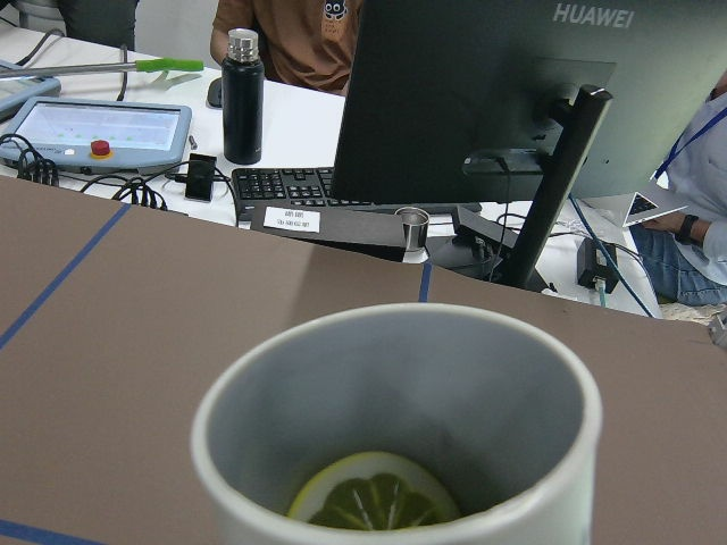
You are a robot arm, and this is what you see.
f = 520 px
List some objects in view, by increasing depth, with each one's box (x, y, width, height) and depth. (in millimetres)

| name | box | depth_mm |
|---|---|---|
| lemon slice | [287, 452, 173, 79] | 147 |
| black computer monitor | [333, 0, 394, 203] | 633 |
| black rectangular box | [250, 206, 156, 55] | 776 |
| small metal cup | [395, 207, 34, 45] | 848 |
| black power adapter | [577, 238, 41, 56] | 852 |
| black water bottle | [222, 28, 42, 137] | 868 |
| black power adapter | [185, 153, 31, 49] | 872 |
| black keyboard | [232, 167, 250, 54] | 908 |
| black keyboard | [629, 193, 29, 22] | 1093 |
| black computer mouse | [207, 78, 16, 30] | 1136 |
| green-handled screwdriver | [0, 58, 203, 21] | 1148 |

